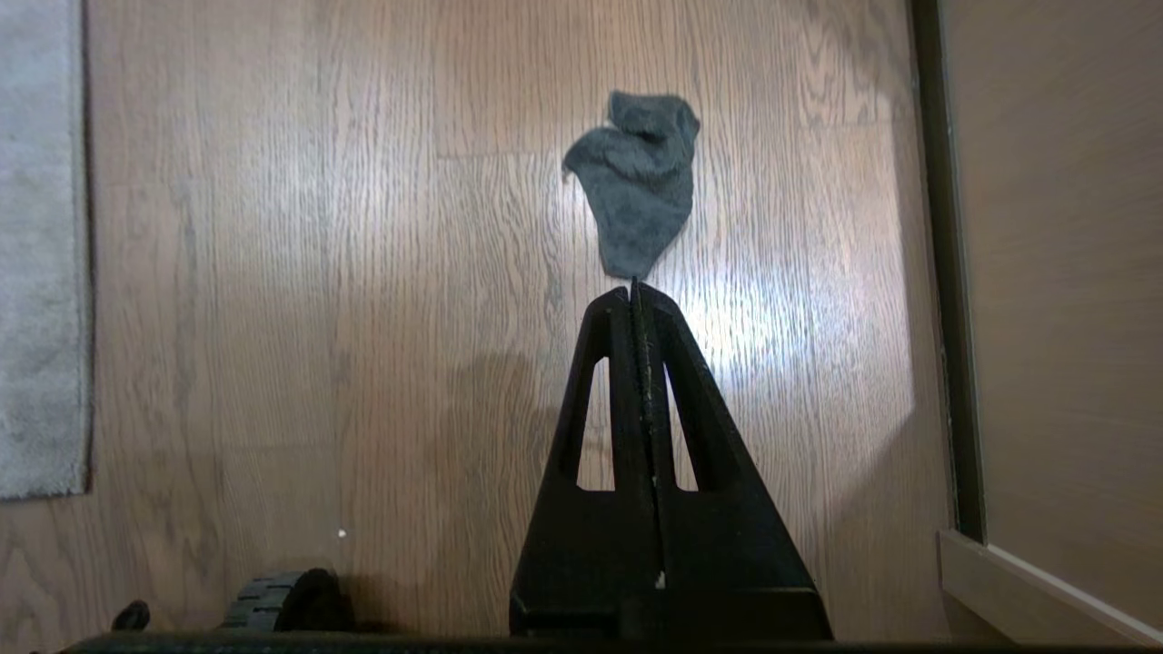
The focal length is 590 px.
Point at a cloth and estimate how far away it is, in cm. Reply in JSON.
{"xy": [641, 185], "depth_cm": 57.6}
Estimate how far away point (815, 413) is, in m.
0.579
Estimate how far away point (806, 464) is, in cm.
57.7
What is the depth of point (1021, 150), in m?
0.448
